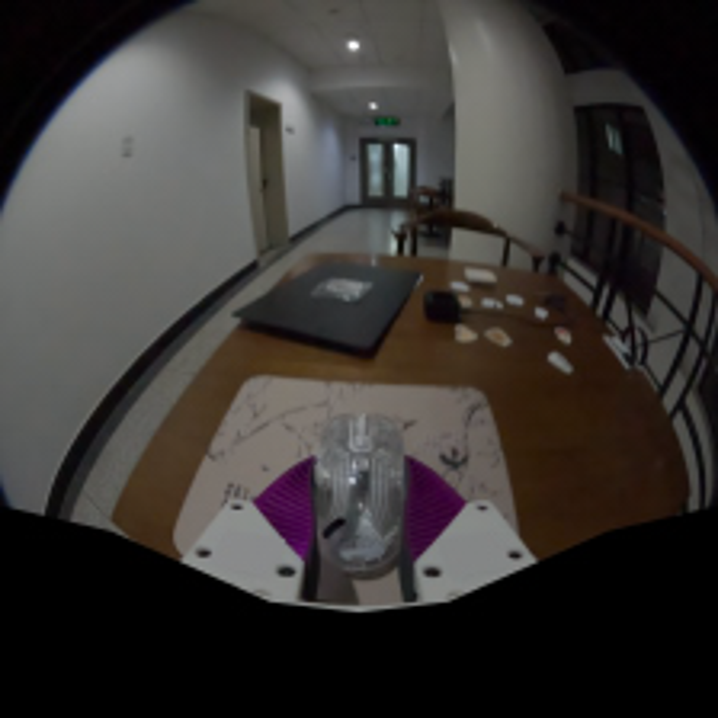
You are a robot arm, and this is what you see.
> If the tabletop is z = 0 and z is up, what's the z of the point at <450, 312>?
Approx. 1.5 cm.
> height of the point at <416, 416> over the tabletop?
Approx. 0.0 cm.
